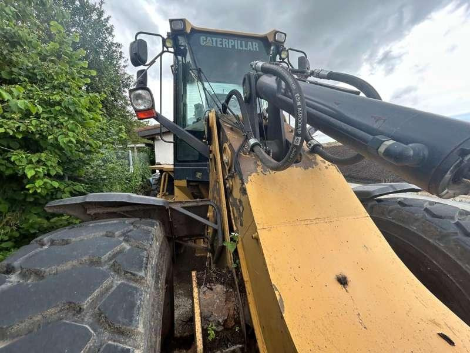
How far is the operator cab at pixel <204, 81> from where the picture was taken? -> 3202 mm
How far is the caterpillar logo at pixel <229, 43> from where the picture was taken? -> 3352 mm
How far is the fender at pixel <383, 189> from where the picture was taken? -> 2208 mm
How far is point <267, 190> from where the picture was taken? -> 1693 mm
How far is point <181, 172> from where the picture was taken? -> 3335 mm
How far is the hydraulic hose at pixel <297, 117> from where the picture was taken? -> 1441 mm
